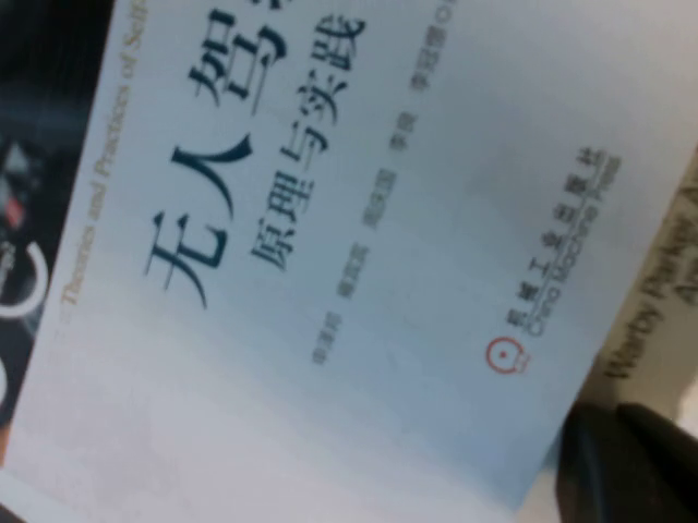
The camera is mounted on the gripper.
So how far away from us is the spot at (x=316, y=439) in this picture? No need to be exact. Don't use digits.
One hundred thirty millimetres

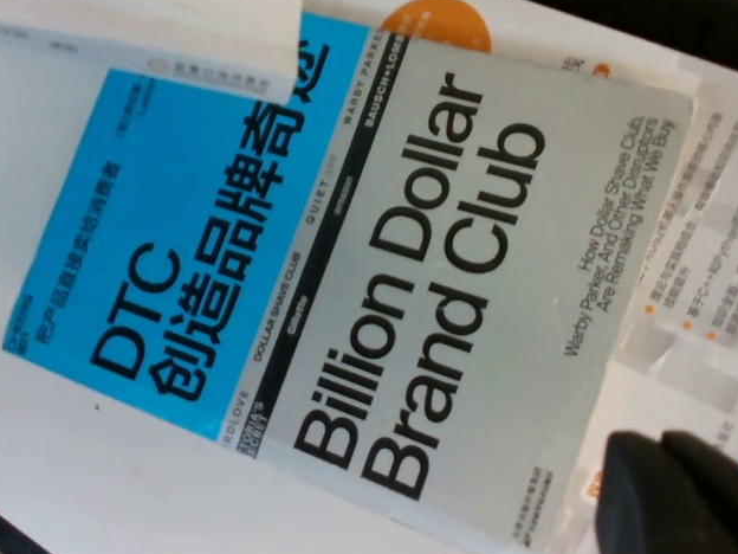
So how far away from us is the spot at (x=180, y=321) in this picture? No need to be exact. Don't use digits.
Two hundred seventy-eight millimetres

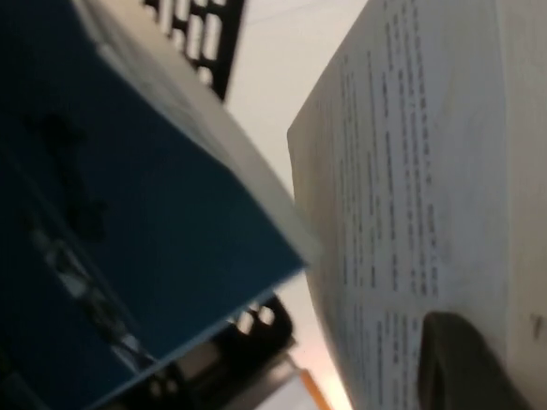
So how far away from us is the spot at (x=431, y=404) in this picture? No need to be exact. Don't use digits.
One hundred two millimetres

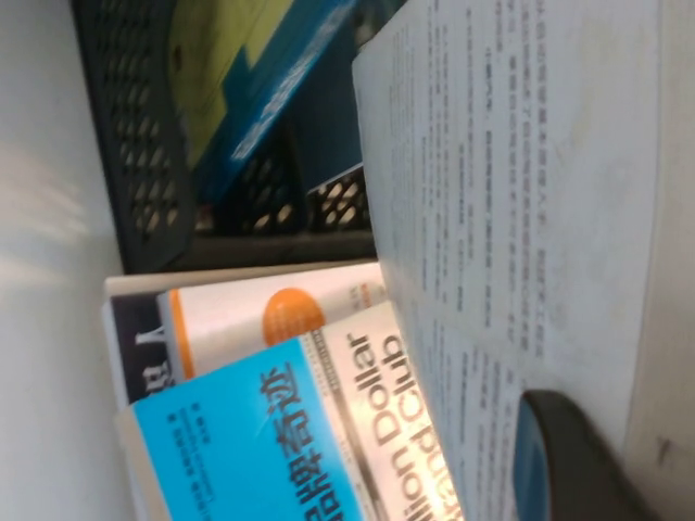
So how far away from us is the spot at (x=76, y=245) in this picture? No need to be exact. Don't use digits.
Four hundred fifty-five millimetres

